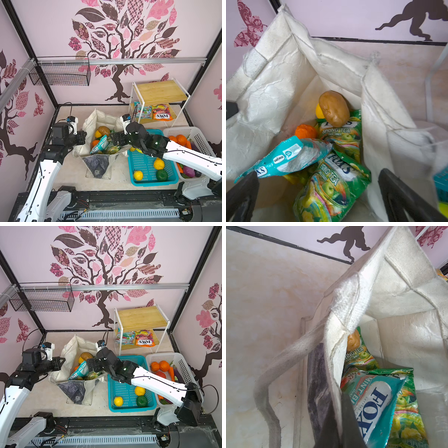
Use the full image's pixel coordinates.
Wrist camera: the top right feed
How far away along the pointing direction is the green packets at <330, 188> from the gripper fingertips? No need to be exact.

Around 6 cm to go.

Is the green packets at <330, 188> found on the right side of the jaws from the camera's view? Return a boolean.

True

